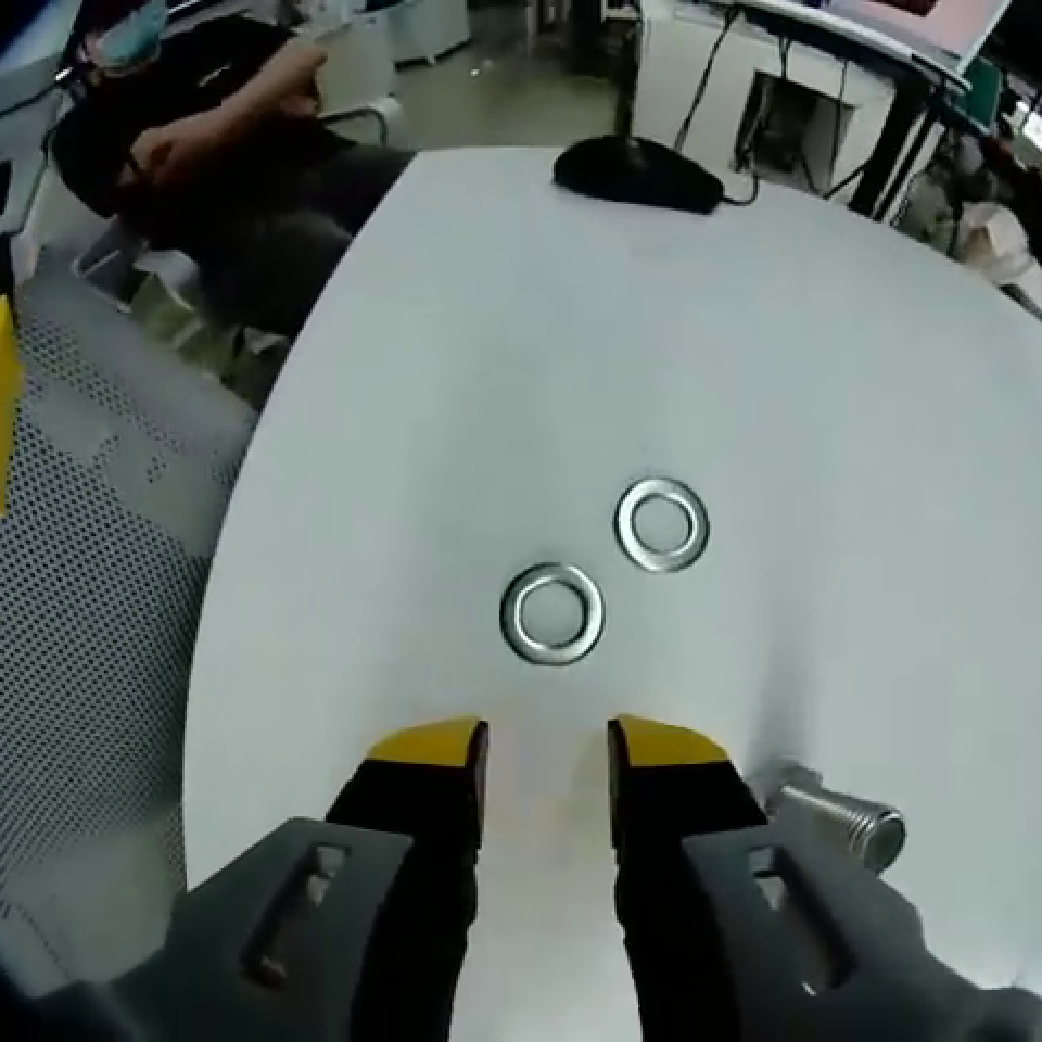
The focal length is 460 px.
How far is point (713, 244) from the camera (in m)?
0.229
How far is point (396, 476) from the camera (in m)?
0.180
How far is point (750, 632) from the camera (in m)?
0.154
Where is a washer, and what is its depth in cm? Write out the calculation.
Position in the image: (530, 650)
Opposite edges: (502, 614), (604, 614)
Size in pixels = 604 - 502 = 102 px
Physical size ≈ 3.6 cm
Distance = focal length · physical size / size in pixels = 460 · 3.6 / 102 = 16.2 cm
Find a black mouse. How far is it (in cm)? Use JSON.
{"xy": [613, 168], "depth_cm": 23.0}
